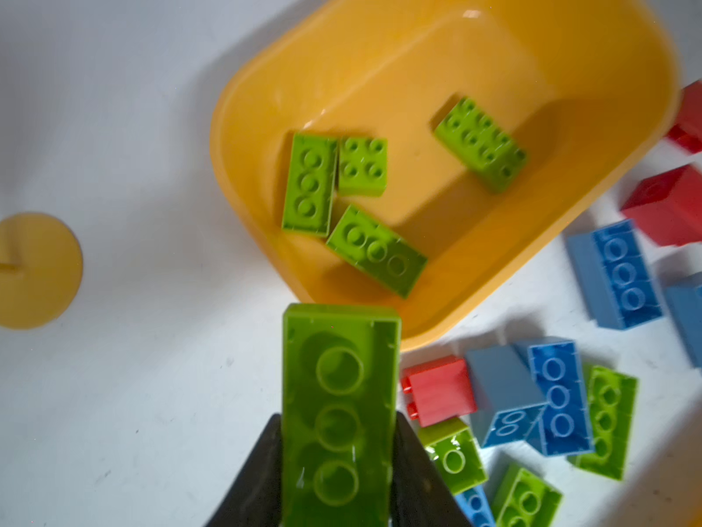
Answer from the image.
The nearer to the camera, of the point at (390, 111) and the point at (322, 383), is the point at (322, 383).
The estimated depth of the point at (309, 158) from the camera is 8 inches.
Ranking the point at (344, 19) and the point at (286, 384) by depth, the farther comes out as the point at (344, 19).
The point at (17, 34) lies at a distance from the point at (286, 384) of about 13 inches.
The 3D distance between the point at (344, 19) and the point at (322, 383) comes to 7 inches.
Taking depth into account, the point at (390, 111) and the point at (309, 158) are 3 inches apart.
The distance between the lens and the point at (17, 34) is 8 inches.
